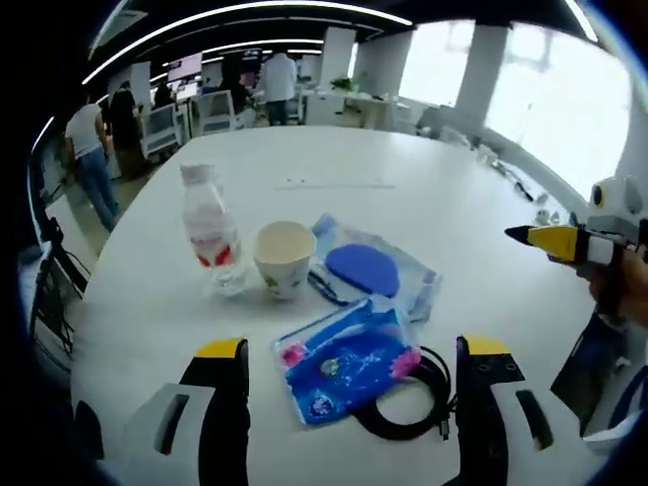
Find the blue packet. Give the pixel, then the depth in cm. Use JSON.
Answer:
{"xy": [346, 359], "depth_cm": 19.3}

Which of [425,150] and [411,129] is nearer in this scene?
[425,150]

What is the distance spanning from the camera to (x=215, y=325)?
22.0 cm

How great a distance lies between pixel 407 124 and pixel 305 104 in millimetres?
1385

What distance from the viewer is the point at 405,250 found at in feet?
1.175

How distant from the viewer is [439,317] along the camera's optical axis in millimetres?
272

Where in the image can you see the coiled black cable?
(414, 400)

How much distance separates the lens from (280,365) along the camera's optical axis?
20.3 cm

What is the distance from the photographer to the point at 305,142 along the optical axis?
0.697 metres

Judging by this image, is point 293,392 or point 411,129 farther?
point 411,129

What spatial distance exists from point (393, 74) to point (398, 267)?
476.3 cm

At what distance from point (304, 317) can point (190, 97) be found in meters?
3.413

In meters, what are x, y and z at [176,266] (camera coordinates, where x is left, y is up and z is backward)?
(0.269, -0.026, -0.266)

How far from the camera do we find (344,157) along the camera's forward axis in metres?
0.622

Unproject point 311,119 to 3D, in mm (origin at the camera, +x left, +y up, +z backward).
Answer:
(458, 1771, -2518)

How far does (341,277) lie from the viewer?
0.292 metres

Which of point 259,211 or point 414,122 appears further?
point 414,122

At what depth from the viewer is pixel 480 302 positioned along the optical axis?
29.6cm

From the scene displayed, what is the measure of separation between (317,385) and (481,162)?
1.278 m
